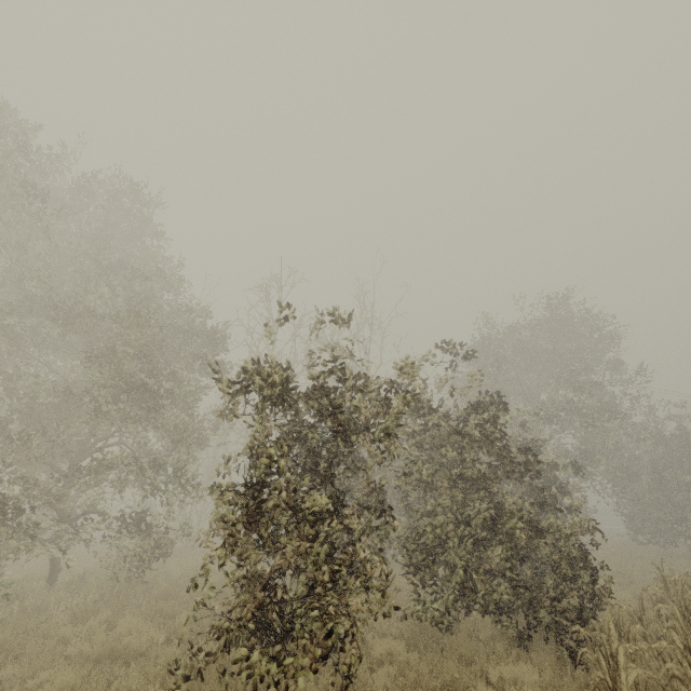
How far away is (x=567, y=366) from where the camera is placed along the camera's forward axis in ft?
59.1

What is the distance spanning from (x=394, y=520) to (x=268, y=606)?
7.22ft

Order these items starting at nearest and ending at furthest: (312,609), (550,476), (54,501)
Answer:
1. (312,609)
2. (54,501)
3. (550,476)

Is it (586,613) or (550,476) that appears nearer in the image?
(586,613)

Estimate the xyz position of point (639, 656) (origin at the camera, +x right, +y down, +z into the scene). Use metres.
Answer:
(4.17, 4.42, 4.90)

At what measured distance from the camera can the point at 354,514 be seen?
16.8 feet

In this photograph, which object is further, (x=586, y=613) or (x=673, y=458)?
(x=673, y=458)

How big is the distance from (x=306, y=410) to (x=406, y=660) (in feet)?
16.4

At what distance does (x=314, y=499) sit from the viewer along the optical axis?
467 cm

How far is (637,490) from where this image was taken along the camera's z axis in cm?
1780

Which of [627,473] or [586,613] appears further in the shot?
[627,473]

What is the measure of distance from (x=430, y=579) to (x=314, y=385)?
5225mm

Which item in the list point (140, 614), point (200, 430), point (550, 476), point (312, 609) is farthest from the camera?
point (200, 430)

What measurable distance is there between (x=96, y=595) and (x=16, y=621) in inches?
74.6

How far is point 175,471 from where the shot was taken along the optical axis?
35.2ft

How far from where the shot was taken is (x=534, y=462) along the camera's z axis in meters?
7.39

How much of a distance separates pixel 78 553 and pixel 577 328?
2856 cm

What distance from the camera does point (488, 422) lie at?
7.20 meters

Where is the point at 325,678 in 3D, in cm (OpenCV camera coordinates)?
(-32, 530, 550)

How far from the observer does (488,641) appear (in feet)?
23.4

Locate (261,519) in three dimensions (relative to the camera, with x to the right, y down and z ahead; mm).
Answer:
(-1189, 2478, 4910)

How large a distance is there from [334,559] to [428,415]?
4085 mm

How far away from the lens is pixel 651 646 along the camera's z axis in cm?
446
